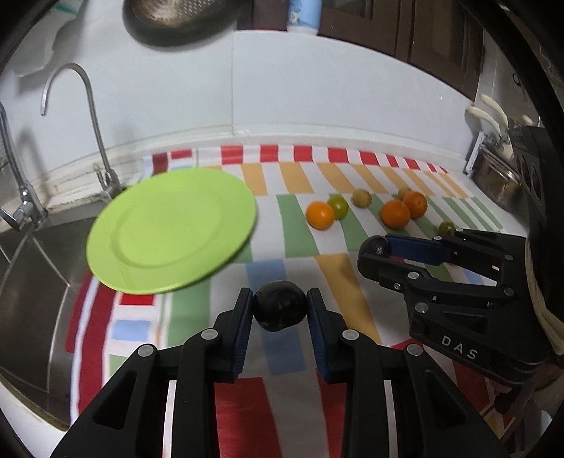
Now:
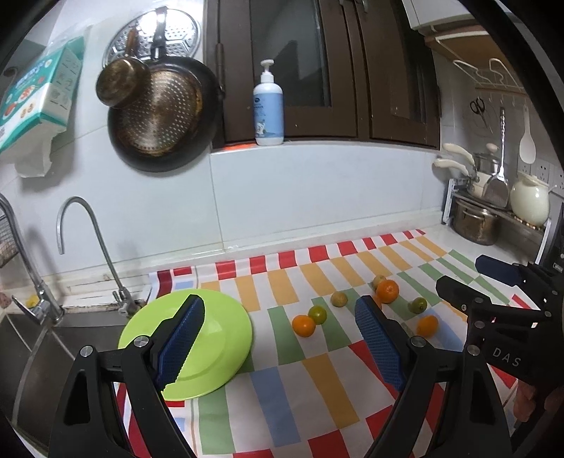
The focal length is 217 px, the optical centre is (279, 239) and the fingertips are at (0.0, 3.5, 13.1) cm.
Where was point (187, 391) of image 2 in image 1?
[159, 280]
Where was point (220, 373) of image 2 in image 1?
[207, 258]
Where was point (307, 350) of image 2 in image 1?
[321, 245]
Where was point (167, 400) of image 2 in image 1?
[133, 292]
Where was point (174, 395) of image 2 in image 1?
[141, 285]
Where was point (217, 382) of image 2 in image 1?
[201, 269]
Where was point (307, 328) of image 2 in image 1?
[324, 218]
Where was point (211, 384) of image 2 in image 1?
[192, 271]
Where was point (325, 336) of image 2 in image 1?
[344, 233]
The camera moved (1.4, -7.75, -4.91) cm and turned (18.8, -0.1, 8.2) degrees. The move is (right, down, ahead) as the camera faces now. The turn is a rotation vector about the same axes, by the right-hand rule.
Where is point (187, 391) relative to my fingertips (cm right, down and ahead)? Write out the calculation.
Match in image 1: (159, 280)
Lens distortion: too large to triangulate
Depth ~ 19.5 cm
Right of the camera ~ -11.0 cm
Down from the camera ~ 18.1 cm
From the fingertips = (right, down, depth) - fingertips = (-11.0, 18.1, 19.5) - (0.0, 3.5, 13.1) = (-11.0, 14.6, 6.4) cm
Between the fingers? no
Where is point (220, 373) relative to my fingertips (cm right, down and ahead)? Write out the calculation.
Match in image 1: (207, 258)
Lens distortion: too large to triangulate
Depth ~ 22.4 cm
Right of the camera ~ -7.3 cm
Down from the camera ~ 16.6 cm
From the fingertips = (right, down, depth) - fingertips = (-7.3, 16.6, 22.4) - (0.0, 3.5, 13.1) = (-7.3, 13.1, 9.3) cm
Between the fingers? no
